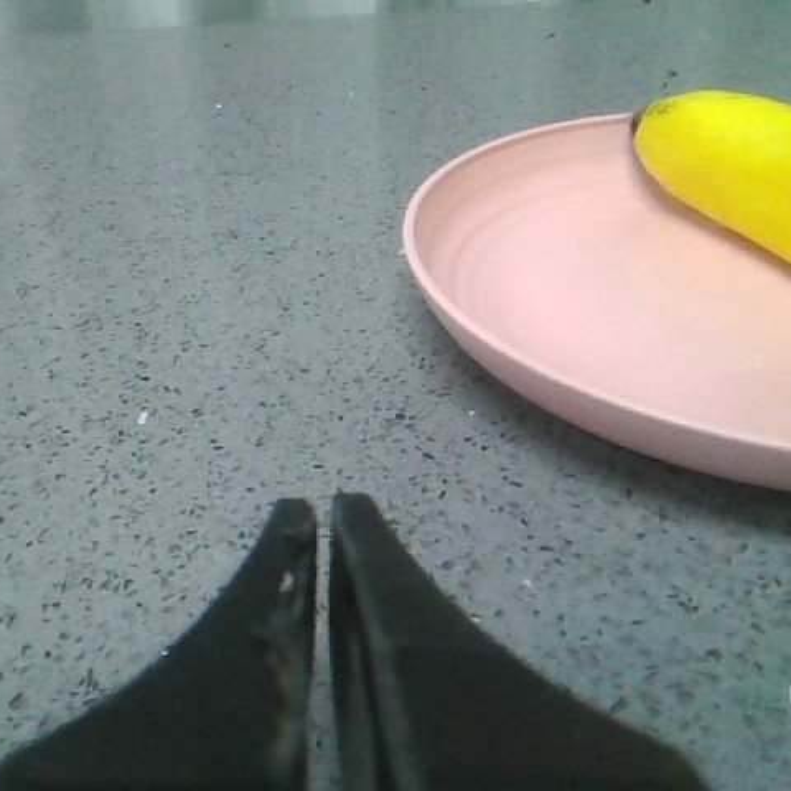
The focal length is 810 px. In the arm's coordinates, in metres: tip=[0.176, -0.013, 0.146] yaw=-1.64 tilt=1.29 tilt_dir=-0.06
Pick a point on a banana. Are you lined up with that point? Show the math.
Banana: pixel (762, 165)
Where the gripper would land if it went straight down: (312, 749)
Error right in the picture ≈ 0.136 m
Error up in the picture ≈ 0.164 m
Picture right, in the arm's axes = (cos(yaw), sin(yaw)) = (cos(-1.64), sin(-1.64)) = (-0.069, -0.998)
Picture up, in the arm's axes = (-sin(yaw), cos(yaw)) = (0.998, -0.069)
Move = error right × picture right + error up × picture up = 0.136 × (-0.069, -0.998) + 0.164 × (0.998, -0.069) = (0.154, -0.147) m
Goal = tip + move = (0.176, -0.013) + (0.154, -0.147) = (0.330, -0.160) m
Distance to move = √(0.154² + (-0.147)²) = 0.213 m
Lined up (within 0.02 m)? 0.213 ≥ 0.02, so no
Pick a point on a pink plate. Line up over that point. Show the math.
Pink plate: pixel (564, 280)
Where the gripper would land if it went straight down: (312, 749)
Error right in the picture ≈ 0.081 m
Error up in the picture ≈ 0.155 m
Picture right, in the arm's axes = (cos(yaw), sin(yaw)) = (cos(-1.64), sin(-1.64)) = (-0.069, -0.998)
Picture up, in the arm's axes = (-sin(yaw), cos(yaw)) = (0.998, -0.069)
Move = error right × picture right + error up × picture up = 0.081 × (-0.069, -0.998) + 0.155 × (0.998, -0.069) = (0.149, -0.092) m
Goal = tip + move = (0.176, -0.013) + (0.149, -0.092) = (0.325, -0.105) m
Distance to move = √(0.149² + (-0.092)²) = 0.175 m
Already lined up (within 0.02 m)? 0.175 ≥ 0.02, so no
